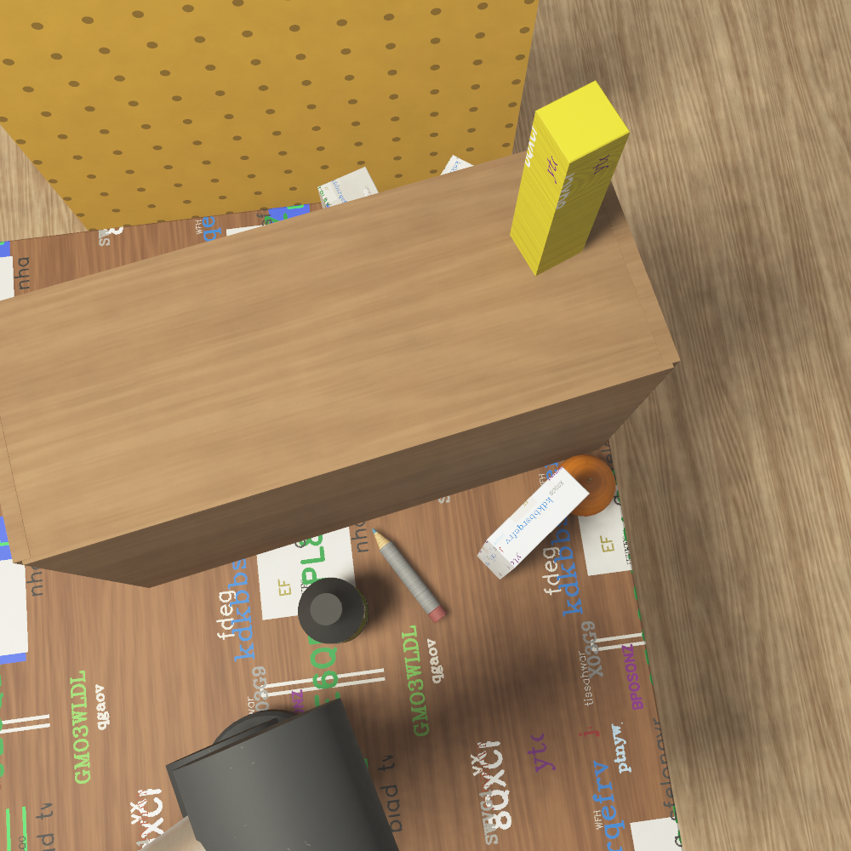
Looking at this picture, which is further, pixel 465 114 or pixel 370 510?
pixel 465 114

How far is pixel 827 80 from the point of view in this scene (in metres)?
2.061

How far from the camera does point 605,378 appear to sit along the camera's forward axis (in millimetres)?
737

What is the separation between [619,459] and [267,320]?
1.248 meters

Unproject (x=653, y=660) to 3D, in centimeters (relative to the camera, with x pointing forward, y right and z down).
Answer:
(179.0, 43.2, 44.7)

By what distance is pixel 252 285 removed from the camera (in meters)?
0.754

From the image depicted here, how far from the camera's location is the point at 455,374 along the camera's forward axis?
738 millimetres

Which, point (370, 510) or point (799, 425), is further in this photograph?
point (799, 425)

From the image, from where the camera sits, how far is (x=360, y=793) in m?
0.526

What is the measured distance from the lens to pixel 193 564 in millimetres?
962

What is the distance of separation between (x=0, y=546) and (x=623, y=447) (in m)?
1.210

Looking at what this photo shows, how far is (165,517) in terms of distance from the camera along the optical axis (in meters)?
0.713

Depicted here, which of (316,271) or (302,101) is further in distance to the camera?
(302,101)

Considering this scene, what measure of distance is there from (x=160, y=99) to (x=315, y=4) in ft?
0.911

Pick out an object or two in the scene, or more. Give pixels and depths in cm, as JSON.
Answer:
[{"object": "marker", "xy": [409, 578], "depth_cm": 101.2}]

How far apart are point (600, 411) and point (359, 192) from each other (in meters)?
0.400

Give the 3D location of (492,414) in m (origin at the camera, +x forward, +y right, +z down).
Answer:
(0.731, 0.052, -0.008)

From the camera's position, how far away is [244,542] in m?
0.925
